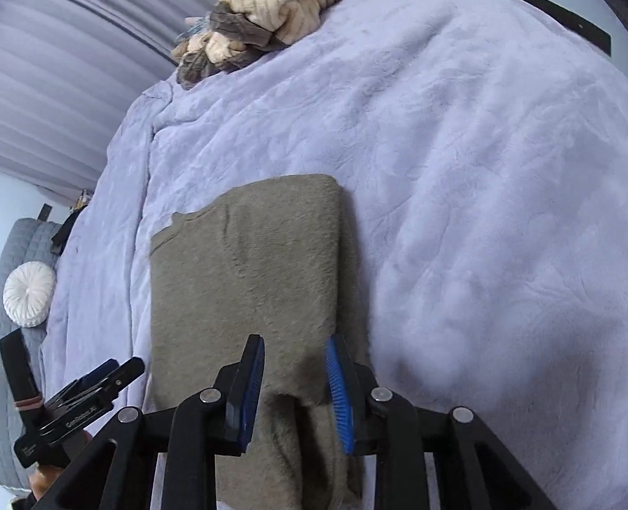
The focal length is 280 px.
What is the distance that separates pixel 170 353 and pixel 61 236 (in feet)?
5.15

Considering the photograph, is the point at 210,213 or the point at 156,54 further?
the point at 156,54

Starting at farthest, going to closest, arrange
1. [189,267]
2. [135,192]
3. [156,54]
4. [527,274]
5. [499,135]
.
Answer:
[156,54], [135,192], [189,267], [499,135], [527,274]

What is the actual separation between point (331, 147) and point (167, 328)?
243 mm

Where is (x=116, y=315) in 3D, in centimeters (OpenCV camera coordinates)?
(-37.1, 10.9, 41.8)

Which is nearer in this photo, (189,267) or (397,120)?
(397,120)

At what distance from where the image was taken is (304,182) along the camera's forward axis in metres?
0.22

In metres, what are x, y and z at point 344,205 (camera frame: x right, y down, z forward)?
(0.025, -0.039, 0.218)

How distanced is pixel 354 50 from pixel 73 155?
82.01 inches

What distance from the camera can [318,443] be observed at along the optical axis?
0.16 metres

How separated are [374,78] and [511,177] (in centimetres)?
16.6

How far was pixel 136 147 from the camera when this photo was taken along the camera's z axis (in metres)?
0.72

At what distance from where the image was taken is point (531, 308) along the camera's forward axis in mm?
119

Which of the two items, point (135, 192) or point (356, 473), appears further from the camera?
point (135, 192)

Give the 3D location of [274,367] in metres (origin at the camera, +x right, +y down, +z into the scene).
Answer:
(-0.027, 0.077, 0.177)

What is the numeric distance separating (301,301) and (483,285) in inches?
4.62

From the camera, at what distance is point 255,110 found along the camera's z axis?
31.0 centimetres

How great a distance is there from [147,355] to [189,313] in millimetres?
150

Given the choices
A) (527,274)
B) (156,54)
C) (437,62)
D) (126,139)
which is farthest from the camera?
(156,54)

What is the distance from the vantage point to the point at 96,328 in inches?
17.64

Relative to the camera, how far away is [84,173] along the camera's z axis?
1475mm

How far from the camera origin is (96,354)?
0.42 m

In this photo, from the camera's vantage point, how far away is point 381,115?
21.9cm
